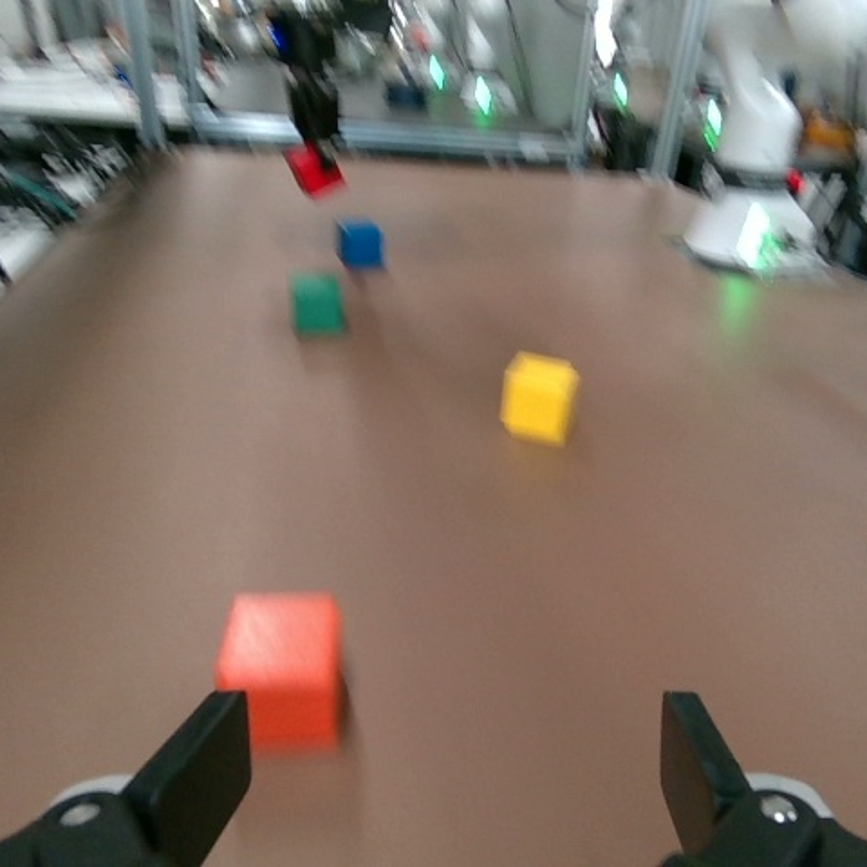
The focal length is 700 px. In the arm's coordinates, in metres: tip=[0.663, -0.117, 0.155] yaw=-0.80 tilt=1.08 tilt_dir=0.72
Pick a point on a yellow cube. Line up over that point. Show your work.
Yellow cube: pixel (542, 383)
Where the gripper would land: below the picture
Error right in the picture ≈ 0.058 m
Error up in the picture ≈ 0.414 m
Picture right, in the arm's axes = (cos(yaw), sin(yaw)) = (cos(-0.80), sin(-0.80)) = (0.697, -0.717)
Picture up, in the arm's axes = (-sin(yaw), cos(yaw)) = (0.717, 0.697)
Move = error right × picture right + error up × picture up = 0.058 × (0.697, -0.717) + 0.414 × (0.717, 0.697) = (0.337, 0.247) m
Goal = tip + move = (0.663, -0.117) + (0.337, 0.247) = (1.000, 0.130) m
Distance to move = √(0.337² + 0.247²) = 0.418 m
Already lined up (within 0.02 m)? 0.418 ≥ 0.02, so no
